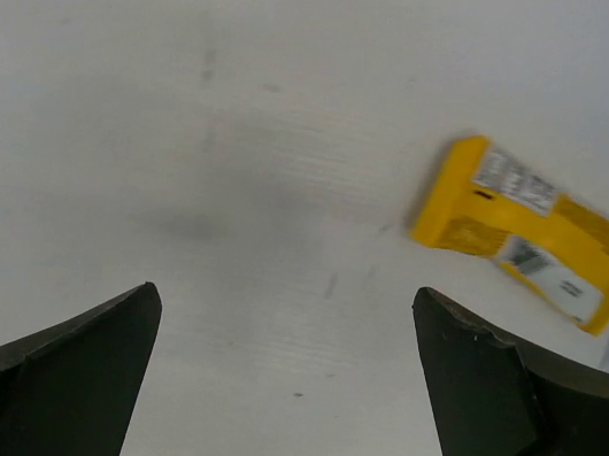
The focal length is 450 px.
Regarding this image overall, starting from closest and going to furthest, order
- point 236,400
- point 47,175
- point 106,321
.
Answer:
point 106,321
point 47,175
point 236,400

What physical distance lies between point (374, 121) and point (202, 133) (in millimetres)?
90

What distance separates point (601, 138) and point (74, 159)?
291 mm

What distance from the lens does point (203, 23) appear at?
0.737ft

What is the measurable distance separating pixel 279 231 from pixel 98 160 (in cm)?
9.9

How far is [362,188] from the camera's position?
0.25 metres

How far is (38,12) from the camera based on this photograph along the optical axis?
8.44 inches

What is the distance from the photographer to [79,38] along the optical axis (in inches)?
8.60

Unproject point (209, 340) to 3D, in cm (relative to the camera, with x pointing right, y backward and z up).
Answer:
(-5.3, -25.0, -6.3)

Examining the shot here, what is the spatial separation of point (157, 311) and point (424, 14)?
0.20 metres

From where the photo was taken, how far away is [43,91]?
0.22 m

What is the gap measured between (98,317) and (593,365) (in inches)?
11.92

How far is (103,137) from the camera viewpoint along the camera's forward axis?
22.6cm

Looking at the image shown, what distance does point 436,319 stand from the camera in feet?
0.42

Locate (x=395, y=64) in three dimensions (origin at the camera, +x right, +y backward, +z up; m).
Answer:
(0.048, -0.240, 0.086)

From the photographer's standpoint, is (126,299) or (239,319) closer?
(126,299)

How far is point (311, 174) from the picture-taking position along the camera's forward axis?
0.24 m

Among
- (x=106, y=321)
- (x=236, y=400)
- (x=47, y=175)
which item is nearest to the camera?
(x=106, y=321)

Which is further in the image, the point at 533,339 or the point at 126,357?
the point at 533,339

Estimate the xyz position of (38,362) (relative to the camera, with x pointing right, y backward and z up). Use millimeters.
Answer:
(-50, -82, -25)

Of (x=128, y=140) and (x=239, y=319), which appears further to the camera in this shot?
(x=239, y=319)

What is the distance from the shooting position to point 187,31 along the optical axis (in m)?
0.22

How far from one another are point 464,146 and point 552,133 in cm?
6.0
